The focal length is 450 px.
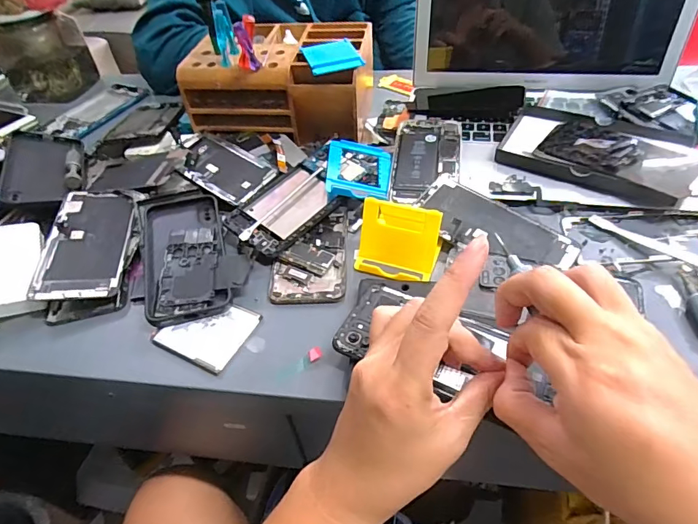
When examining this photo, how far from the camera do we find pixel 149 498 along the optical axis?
50.8cm

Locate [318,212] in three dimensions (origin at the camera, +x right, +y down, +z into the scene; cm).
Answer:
(-3.1, -5.0, 45.5)

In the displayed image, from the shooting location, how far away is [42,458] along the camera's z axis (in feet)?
2.823

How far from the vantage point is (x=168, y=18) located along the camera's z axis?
63.9 cm

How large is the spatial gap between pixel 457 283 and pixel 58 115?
0.680m

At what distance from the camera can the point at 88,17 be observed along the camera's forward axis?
7.098 ft

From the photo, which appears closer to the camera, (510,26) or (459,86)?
(459,86)

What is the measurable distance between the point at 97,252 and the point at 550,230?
1.435ft

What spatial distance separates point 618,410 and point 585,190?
0.317 m

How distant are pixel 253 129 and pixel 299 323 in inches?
11.27

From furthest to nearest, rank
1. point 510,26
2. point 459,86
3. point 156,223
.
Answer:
point 510,26 > point 459,86 > point 156,223

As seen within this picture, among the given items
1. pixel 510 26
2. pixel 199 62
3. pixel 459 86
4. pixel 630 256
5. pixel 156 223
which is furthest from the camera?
pixel 510 26

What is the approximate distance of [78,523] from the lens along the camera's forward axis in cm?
94.6

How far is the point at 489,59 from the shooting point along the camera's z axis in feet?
3.106

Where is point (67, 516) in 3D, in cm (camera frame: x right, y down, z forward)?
(-58.0, 52.5, 93.0)

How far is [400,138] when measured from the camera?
531 millimetres

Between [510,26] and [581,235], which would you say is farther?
[510,26]

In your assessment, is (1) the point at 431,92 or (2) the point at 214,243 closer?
(2) the point at 214,243

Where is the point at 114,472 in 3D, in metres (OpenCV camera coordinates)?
(-0.508, 0.455, 0.977)

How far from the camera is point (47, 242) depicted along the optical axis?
1.435ft

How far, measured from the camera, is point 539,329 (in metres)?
0.249

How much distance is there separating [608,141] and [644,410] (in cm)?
36.6

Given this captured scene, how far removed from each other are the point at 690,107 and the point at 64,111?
0.835 metres
